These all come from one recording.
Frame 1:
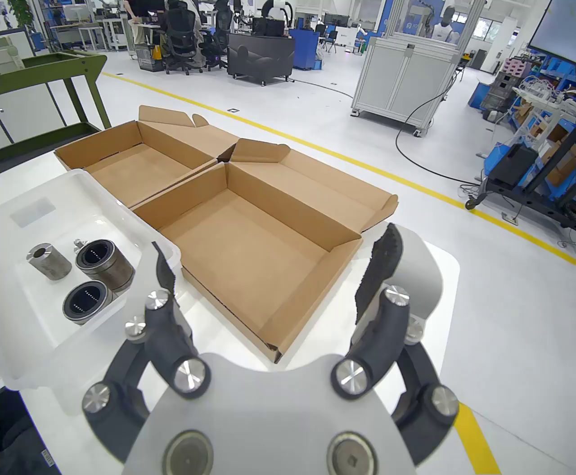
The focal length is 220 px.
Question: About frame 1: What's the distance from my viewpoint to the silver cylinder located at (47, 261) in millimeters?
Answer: It's about 305 mm away.

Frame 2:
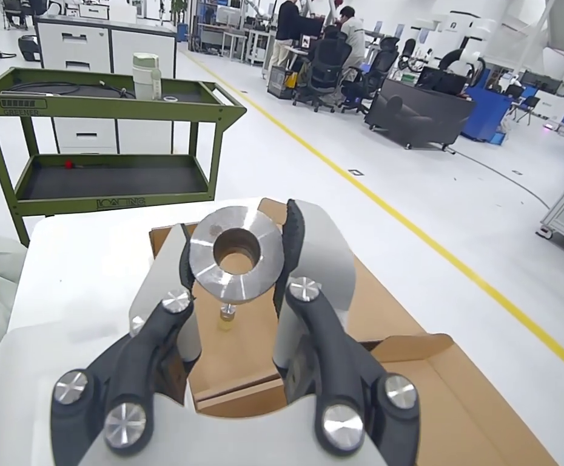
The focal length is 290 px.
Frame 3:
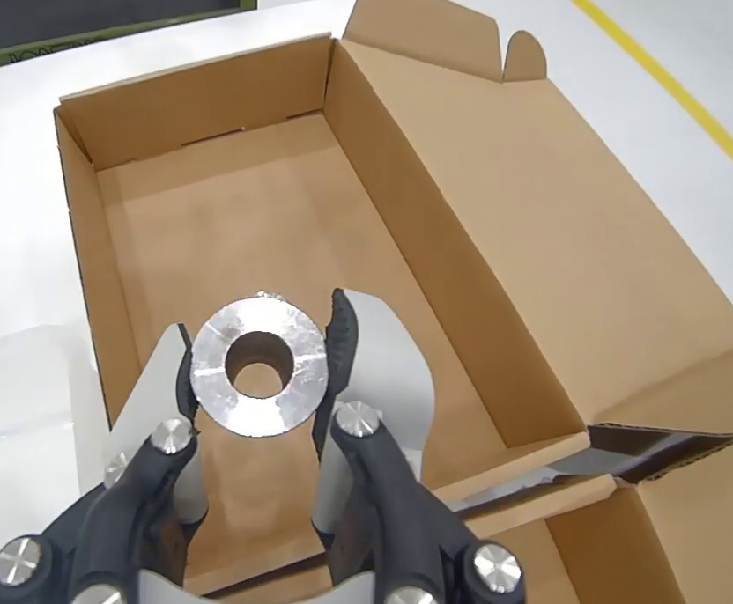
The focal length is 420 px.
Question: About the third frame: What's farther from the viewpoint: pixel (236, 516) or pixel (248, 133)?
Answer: Pixel (248, 133) is the more distant one.

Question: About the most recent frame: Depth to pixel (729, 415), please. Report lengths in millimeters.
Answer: Approximately 221 mm.

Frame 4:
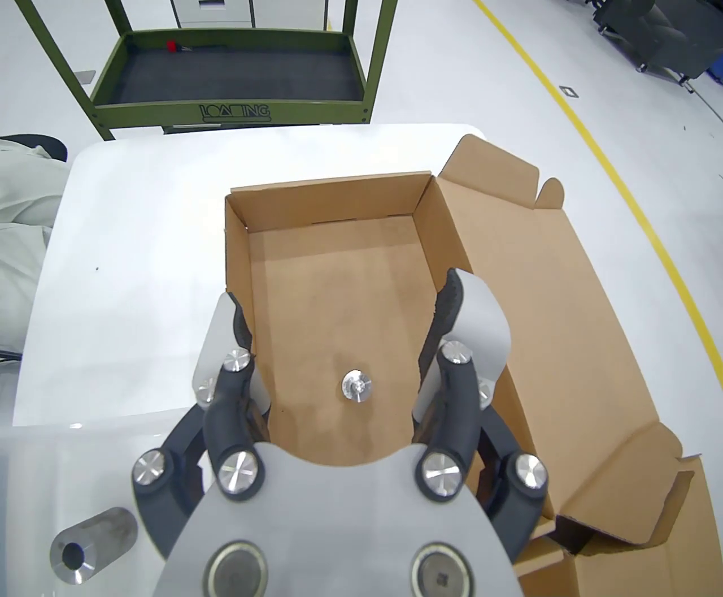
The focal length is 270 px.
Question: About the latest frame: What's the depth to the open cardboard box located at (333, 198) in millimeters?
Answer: The camera is 289 mm from the open cardboard box located at (333, 198).

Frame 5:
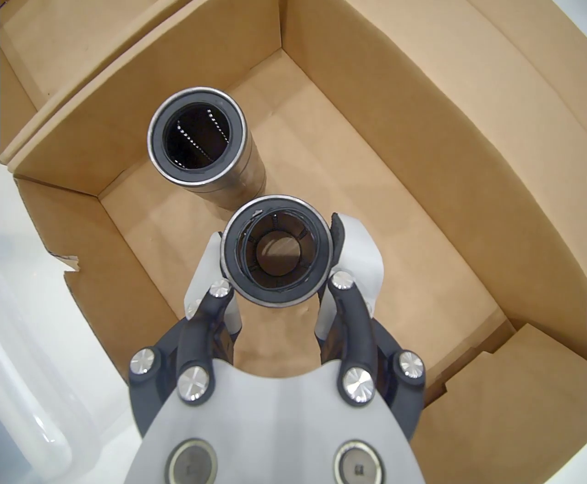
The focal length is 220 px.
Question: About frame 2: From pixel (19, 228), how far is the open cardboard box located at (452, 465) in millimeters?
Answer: I get 1143 mm.

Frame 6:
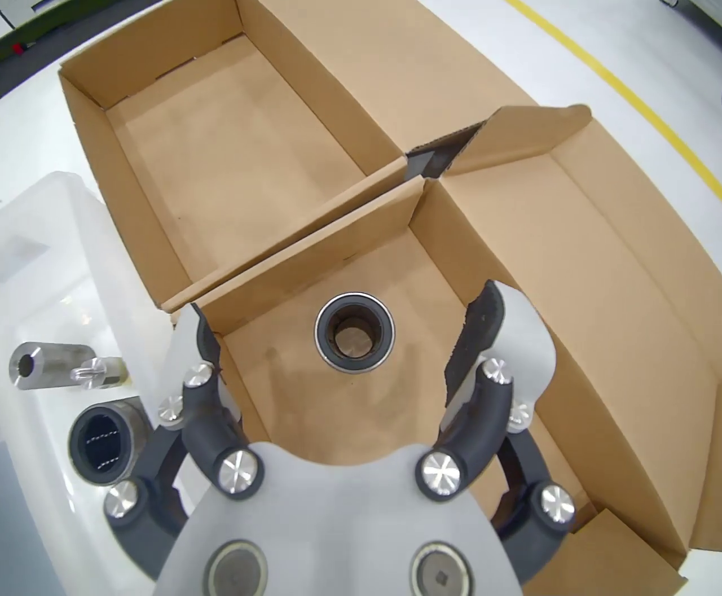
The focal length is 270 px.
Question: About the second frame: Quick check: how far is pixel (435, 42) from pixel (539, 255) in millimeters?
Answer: Approximately 3069 mm.

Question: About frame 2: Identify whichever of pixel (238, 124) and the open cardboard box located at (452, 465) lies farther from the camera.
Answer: The farther one is pixel (238, 124).

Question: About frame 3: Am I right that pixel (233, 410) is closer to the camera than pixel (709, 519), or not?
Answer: Yes.

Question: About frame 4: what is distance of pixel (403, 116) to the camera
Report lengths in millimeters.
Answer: Its depth is about 1319 mm.

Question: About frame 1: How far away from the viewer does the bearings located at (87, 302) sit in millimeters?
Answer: Close to 265 mm.

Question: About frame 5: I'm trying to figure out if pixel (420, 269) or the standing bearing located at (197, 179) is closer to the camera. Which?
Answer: The standing bearing located at (197, 179) is nearer the lens.

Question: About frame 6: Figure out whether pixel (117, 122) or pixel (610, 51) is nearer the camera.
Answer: That's pixel (117, 122).

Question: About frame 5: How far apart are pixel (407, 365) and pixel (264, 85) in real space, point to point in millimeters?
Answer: roughly 207 mm

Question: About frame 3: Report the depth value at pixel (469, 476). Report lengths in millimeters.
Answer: That's 204 mm.

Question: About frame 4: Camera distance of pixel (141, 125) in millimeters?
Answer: 594 mm or so.

